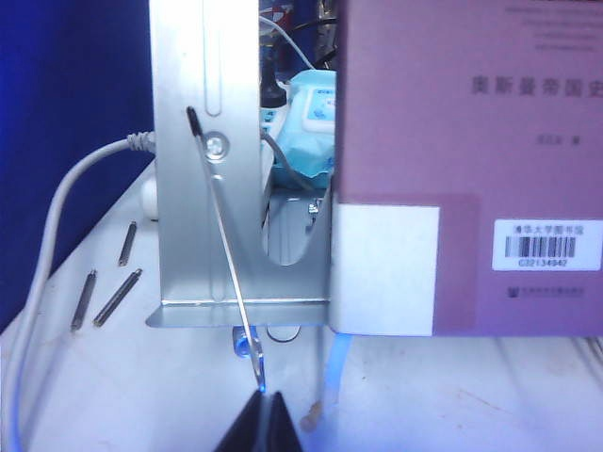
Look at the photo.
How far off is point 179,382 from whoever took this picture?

226 mm

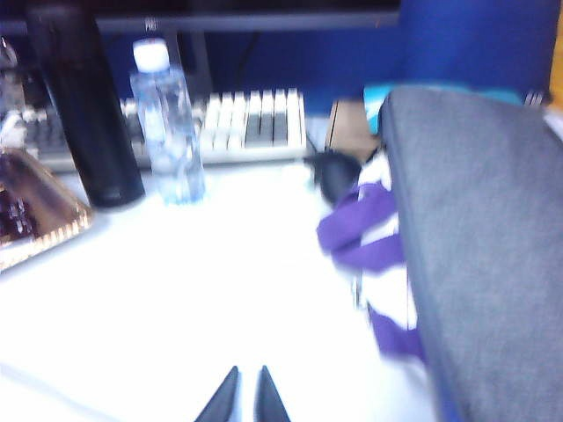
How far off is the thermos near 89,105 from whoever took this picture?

412 mm

